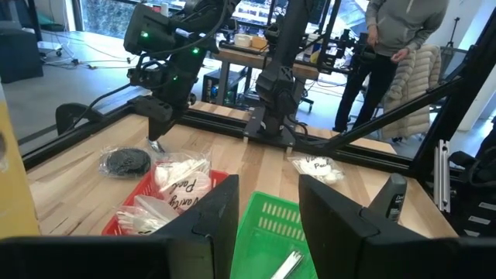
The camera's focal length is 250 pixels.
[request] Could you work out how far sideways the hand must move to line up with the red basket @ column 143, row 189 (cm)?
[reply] 14.9 cm left.
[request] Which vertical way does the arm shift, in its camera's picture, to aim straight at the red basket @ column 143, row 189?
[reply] Down.
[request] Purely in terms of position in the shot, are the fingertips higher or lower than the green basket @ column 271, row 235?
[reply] Higher.
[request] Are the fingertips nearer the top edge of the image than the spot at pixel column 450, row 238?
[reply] Yes.
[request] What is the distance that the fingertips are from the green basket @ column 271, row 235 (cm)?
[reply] About 27.8 cm.
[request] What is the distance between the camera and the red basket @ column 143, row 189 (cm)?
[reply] About 32.7 cm.
